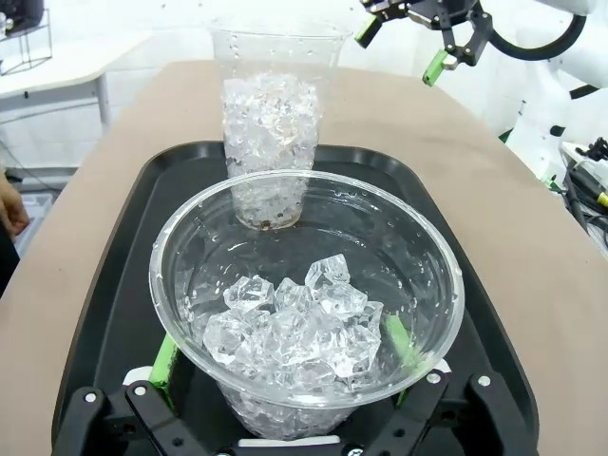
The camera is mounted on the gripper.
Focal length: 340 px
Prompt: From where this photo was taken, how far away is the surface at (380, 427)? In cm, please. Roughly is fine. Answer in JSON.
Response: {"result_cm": 15}

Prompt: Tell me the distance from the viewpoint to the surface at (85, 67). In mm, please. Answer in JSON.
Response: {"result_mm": 613}

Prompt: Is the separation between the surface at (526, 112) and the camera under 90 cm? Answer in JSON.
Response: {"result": true}

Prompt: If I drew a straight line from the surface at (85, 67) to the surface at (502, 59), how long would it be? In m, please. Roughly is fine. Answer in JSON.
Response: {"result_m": 1.76}

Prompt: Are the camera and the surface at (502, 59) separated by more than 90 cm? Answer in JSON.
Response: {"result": true}

